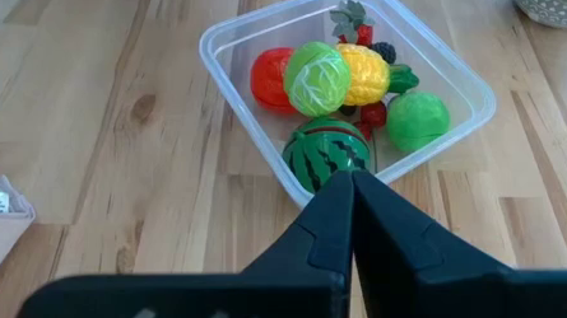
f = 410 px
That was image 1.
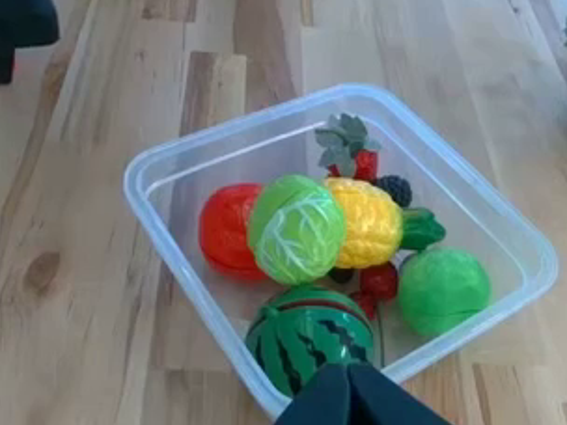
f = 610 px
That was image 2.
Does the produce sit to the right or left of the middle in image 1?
right

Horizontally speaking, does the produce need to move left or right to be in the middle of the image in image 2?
left

